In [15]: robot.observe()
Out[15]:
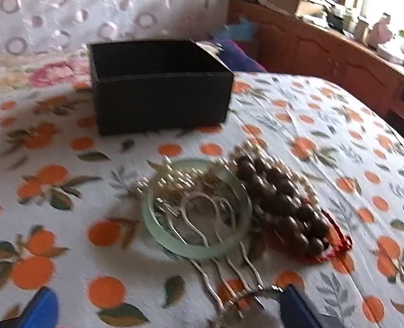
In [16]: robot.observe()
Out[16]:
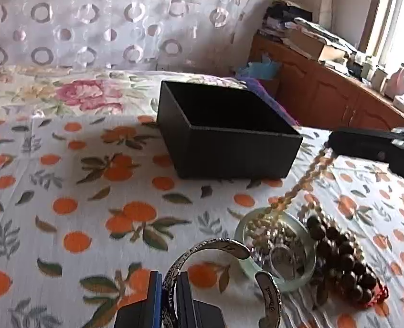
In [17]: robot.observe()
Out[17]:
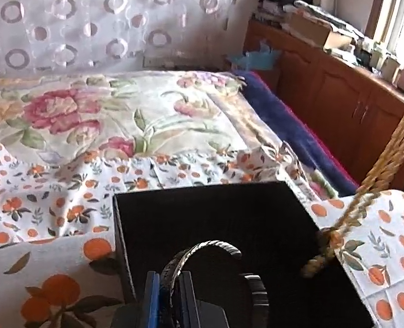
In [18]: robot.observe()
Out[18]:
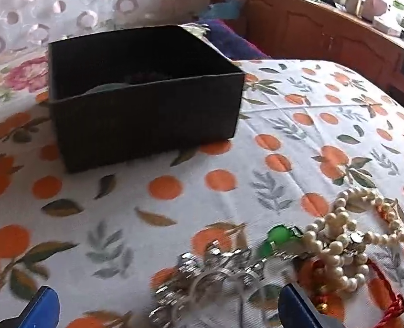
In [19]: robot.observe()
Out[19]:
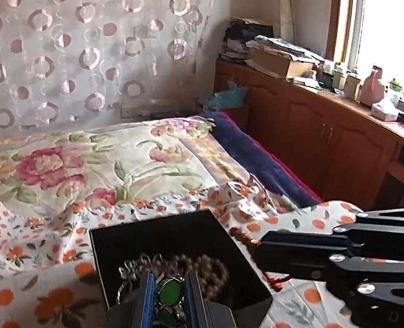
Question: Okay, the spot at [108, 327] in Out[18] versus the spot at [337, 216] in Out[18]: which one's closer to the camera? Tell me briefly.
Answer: The spot at [108, 327] in Out[18] is closer.

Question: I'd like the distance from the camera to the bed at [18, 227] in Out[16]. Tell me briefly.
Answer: Estimated at 189 millimetres.

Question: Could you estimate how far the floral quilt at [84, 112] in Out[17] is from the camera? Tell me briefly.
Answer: Its depth is about 885 millimetres.

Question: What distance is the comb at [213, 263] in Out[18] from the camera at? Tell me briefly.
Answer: That's 131 millimetres.

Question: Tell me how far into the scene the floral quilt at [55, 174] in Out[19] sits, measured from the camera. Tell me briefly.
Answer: It's roughly 927 millimetres from the lens.

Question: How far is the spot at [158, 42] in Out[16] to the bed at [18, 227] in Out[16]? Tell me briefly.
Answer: About 2079 millimetres apart.

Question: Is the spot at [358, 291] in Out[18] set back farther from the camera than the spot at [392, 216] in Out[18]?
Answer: no

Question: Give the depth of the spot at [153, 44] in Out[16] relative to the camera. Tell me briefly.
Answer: 2029 millimetres or so.

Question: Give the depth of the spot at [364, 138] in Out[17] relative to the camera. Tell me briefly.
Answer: Close to 1315 millimetres.

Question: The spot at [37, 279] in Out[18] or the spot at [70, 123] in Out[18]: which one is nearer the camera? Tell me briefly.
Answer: The spot at [37, 279] in Out[18], it seems.

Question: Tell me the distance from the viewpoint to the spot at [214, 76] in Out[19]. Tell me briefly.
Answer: Maybe 2280 millimetres.

